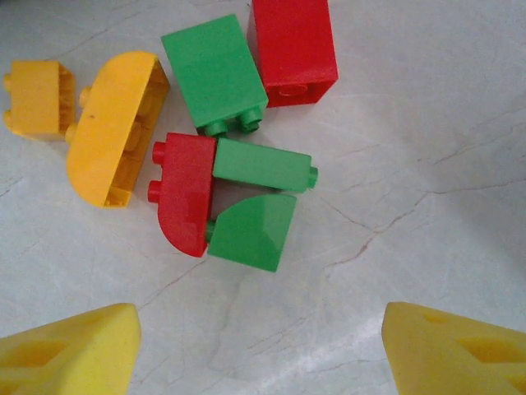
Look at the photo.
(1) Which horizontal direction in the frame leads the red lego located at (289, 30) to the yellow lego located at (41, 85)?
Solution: left
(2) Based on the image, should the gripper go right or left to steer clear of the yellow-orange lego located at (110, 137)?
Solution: right
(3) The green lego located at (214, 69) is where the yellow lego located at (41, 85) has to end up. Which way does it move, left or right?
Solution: right
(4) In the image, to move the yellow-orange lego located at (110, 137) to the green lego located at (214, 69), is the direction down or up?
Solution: up
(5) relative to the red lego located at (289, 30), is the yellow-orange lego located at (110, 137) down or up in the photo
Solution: down
